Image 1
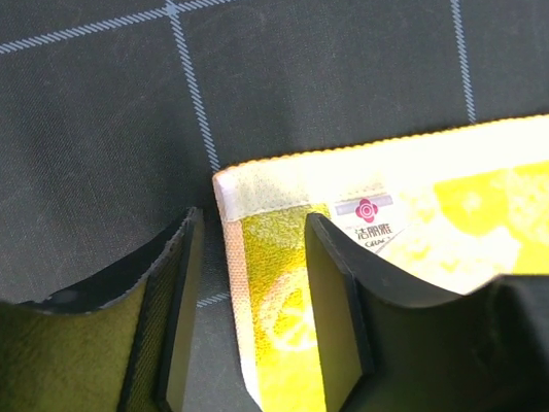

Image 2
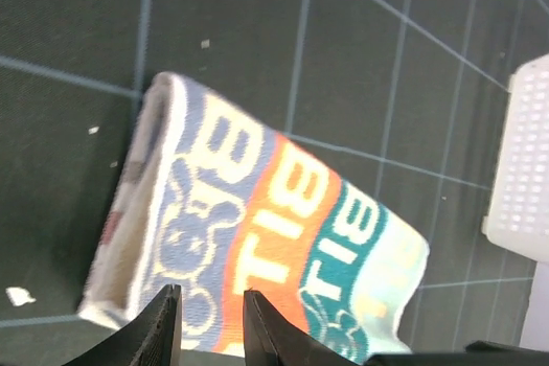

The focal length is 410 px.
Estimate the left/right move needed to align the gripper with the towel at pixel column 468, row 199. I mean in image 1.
9.1 centimeters to the right

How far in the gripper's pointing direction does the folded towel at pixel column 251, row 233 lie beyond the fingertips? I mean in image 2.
6.9 centimeters

